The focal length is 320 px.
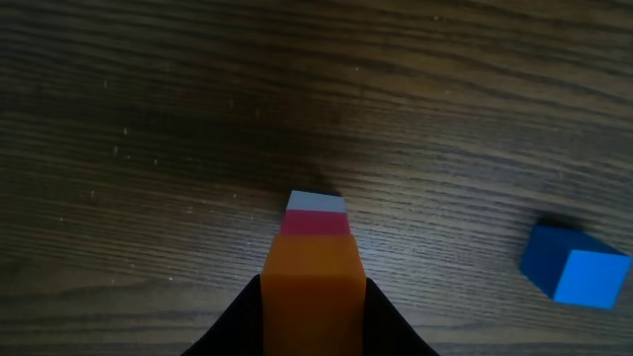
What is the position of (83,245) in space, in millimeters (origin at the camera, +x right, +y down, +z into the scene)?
(-122, 36, 171)

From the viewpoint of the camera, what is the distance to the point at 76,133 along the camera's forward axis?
157 mm

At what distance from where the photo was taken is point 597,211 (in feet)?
0.517

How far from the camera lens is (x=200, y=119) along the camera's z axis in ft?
0.501

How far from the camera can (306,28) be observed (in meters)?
0.142

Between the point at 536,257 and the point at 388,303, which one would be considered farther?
the point at 536,257

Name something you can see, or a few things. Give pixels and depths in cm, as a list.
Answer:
- white cube (316,202): 14.7 cm
- orange cube (312,266): 8.7 cm
- red cube (315,224): 11.9 cm
- blue cube (576,266): 13.7 cm

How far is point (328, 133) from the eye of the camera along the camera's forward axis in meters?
0.152

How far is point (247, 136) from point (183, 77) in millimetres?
40

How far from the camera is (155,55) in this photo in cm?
14.7

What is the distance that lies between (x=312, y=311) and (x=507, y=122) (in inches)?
5.06

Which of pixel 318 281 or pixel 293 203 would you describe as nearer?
pixel 318 281

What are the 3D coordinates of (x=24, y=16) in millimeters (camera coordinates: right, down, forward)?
(-130, -74, 145)

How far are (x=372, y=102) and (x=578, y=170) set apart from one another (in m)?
0.105

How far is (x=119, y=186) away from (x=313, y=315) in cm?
13.0

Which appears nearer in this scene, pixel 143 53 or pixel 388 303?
pixel 388 303

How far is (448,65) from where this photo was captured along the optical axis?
14.3 cm

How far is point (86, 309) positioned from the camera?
181 millimetres
